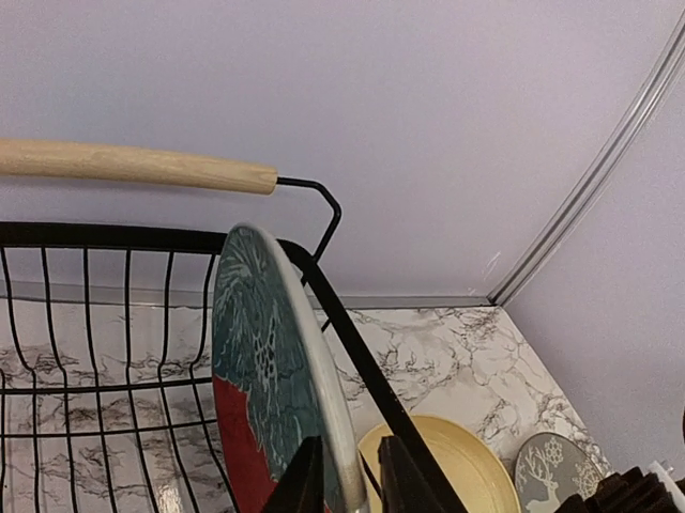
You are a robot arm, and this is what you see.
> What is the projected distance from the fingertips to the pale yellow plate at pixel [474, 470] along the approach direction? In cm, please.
14.3cm
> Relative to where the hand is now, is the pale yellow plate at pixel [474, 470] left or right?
right
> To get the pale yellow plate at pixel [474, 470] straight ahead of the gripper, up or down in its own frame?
down
